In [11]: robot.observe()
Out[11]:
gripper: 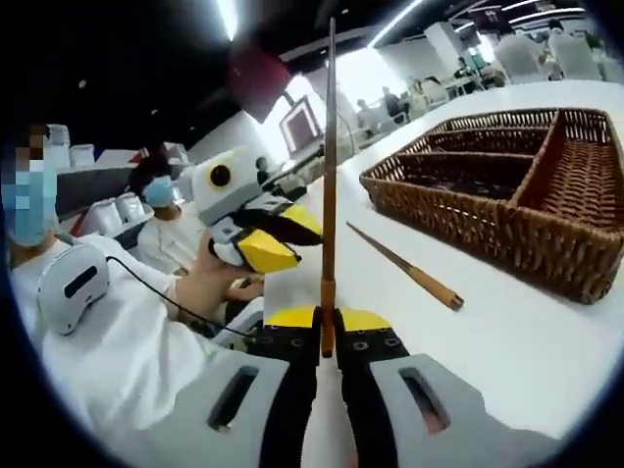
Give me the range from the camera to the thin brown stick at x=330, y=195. about 0.110 m
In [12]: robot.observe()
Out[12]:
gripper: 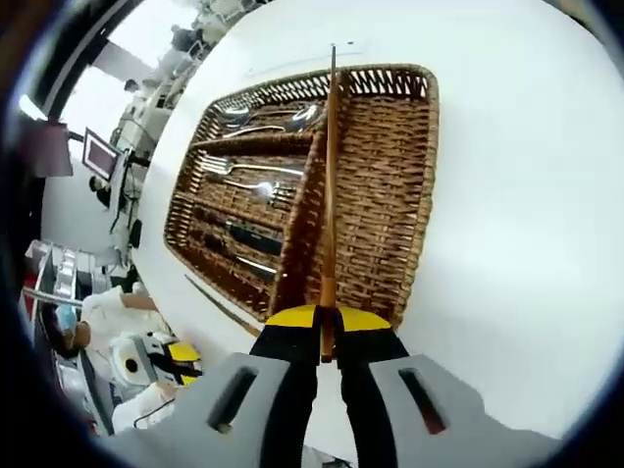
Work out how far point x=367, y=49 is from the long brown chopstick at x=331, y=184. about 0.247 m
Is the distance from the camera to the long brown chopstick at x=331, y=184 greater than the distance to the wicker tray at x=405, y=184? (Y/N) N
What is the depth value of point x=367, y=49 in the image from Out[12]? about 0.195 m
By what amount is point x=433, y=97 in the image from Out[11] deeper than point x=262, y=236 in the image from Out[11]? about 2.508 m
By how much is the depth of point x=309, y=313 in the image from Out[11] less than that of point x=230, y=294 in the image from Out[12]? 0.081 m
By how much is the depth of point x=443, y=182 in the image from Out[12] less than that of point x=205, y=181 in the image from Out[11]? 0.038 m
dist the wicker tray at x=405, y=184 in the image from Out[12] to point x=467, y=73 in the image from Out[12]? about 0.172 m
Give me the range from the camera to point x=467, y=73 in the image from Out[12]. about 0.129 m
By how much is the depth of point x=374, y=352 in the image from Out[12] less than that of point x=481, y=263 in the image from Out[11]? 0.047 m
